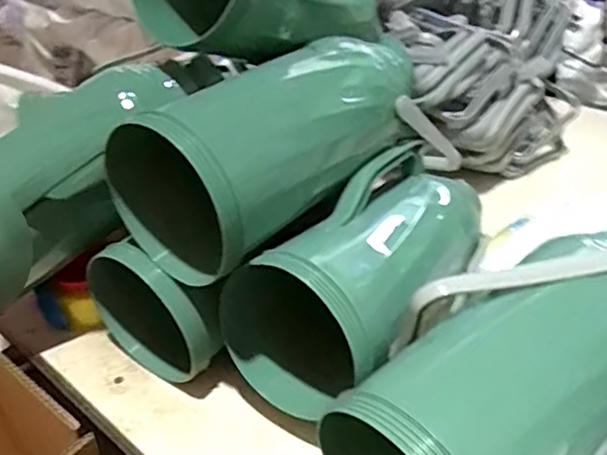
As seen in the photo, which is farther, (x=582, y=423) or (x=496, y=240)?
(x=496, y=240)

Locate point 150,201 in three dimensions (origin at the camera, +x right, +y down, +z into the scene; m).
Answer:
(-0.148, -0.025, 0.585)

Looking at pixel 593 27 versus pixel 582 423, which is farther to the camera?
pixel 593 27

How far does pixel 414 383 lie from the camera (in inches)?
17.14

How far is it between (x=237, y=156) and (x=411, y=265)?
0.198 meters

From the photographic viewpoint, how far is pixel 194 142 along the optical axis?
0.504 meters

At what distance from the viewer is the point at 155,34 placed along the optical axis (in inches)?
30.59

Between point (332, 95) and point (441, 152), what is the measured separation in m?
0.190

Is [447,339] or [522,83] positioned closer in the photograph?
[447,339]

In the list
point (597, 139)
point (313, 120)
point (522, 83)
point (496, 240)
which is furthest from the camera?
point (597, 139)

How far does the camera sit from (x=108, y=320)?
711mm

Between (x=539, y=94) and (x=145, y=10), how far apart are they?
564 millimetres

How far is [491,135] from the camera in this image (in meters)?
0.856

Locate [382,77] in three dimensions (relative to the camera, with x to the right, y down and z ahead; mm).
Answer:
(85, -163, 663)

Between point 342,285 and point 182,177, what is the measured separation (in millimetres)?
174

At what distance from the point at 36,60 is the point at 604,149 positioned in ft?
4.283

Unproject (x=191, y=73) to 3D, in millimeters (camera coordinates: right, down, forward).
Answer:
(-127, -175, 688)

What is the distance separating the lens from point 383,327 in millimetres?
556

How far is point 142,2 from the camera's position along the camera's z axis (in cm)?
70.0

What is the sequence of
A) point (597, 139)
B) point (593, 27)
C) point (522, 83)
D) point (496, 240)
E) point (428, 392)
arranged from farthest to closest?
point (593, 27) > point (597, 139) > point (522, 83) > point (496, 240) > point (428, 392)

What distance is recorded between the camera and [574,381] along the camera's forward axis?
434 millimetres

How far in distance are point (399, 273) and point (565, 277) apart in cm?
14.0

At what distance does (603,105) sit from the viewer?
1283 mm
